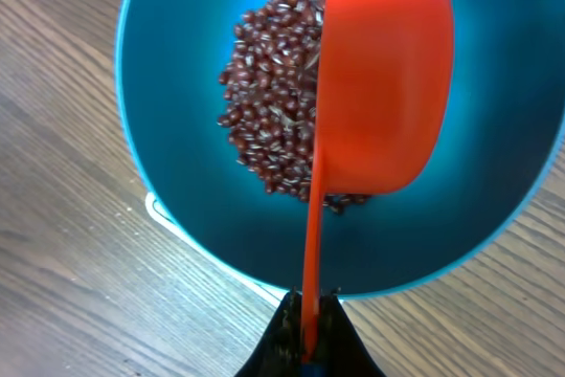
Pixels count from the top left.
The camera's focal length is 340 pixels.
tool tip to the bowl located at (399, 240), distance please approx. 73 mm
